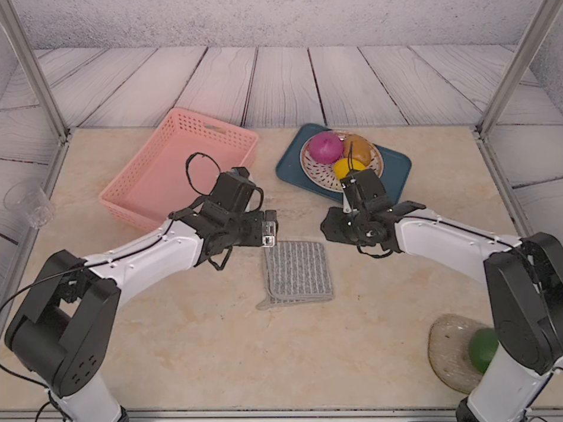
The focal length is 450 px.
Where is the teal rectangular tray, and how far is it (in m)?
(290, 168), 1.143 m
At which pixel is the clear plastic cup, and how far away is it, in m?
(30, 199), 1.048 m
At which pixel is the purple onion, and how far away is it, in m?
(324, 148), 1.109 m
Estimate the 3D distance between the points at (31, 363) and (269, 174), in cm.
76.0
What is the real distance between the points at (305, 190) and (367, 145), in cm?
20.8
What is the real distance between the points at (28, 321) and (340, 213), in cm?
57.5
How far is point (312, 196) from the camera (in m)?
1.086
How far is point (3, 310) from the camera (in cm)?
46.9
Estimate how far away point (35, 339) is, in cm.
47.4
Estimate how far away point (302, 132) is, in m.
1.208
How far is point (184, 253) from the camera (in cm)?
61.4
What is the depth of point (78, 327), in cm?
45.9
